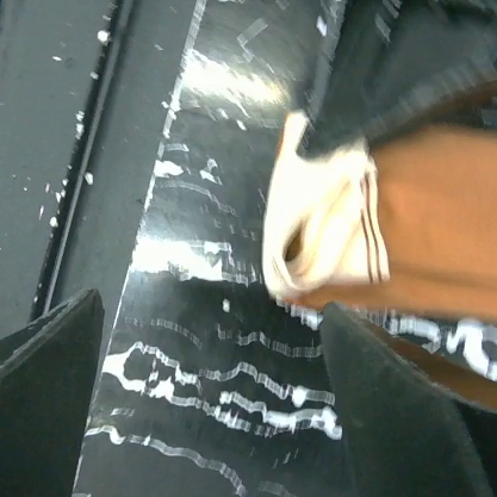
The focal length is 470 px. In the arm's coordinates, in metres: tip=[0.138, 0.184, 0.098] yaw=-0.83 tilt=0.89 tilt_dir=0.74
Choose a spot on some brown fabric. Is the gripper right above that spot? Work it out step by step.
Brown fabric: at (484, 210)
Going straight down, the gripper lands at: (209, 293)
Gap right in the picture ≈ 0.128 m
Gap up in the picture ≈ 0.040 m
Picture right, in the arm's axes = (cos(yaw), sin(yaw)) = (cos(-0.83), sin(-0.83)) = (0.675, -0.738)
Picture up, in the arm's axes = (-sin(yaw), cos(yaw)) = (0.738, 0.675)
Move = gap right × picture right + gap up × picture up = 0.128 × (0.675, -0.738) + 0.040 × (0.738, 0.675) = (0.116, -0.067) m
Goal = tip + move = (0.138, 0.184) + (0.116, -0.067) = (0.254, 0.117) m
Length of the move = √(0.116² + (-0.067)²) = 0.134 m
Lined up (within 0.02 m)? 0.134 ≥ 0.02, so no
